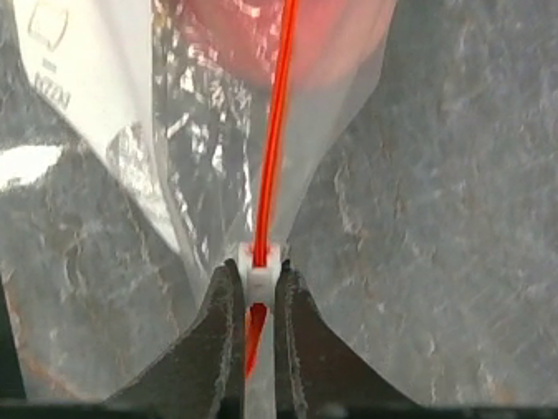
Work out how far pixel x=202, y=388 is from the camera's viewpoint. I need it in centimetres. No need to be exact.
8

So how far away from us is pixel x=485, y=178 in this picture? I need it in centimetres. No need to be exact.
37

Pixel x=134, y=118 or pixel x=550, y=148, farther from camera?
pixel x=550, y=148

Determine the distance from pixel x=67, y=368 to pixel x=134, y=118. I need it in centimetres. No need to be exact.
22

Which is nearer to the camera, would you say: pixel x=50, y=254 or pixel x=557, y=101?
pixel x=50, y=254

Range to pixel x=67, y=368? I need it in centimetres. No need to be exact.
33

